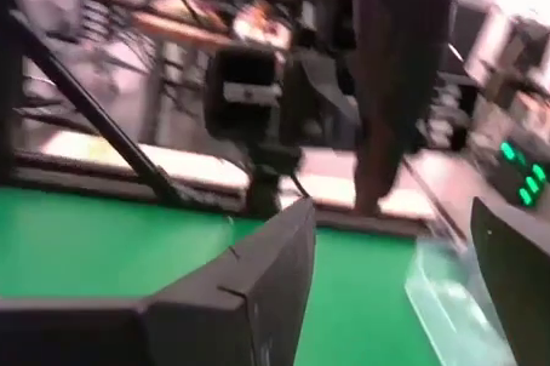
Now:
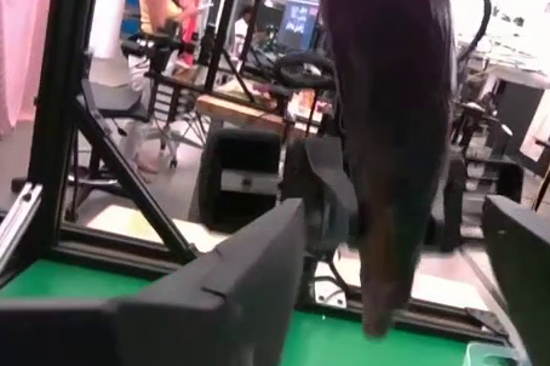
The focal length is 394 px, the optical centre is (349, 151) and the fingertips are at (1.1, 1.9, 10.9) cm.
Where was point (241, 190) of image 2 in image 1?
[244, 102]
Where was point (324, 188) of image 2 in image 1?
[323, 102]
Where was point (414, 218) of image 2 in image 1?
[405, 134]
